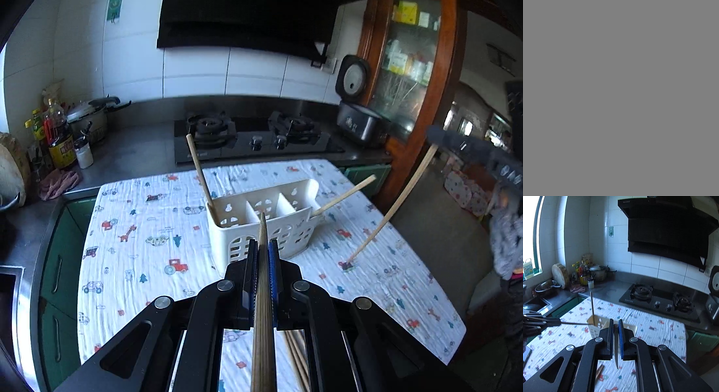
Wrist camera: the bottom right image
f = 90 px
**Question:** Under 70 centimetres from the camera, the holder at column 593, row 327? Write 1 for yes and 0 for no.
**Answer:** 1

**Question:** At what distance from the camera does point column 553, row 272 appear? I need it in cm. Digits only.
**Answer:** 87.3

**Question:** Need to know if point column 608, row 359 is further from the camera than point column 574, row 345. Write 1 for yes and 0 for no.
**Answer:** 0

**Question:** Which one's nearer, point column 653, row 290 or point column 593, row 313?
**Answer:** point column 593, row 313

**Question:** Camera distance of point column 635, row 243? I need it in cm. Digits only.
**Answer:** 90.1

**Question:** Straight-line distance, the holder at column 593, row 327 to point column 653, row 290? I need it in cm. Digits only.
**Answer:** 82.0

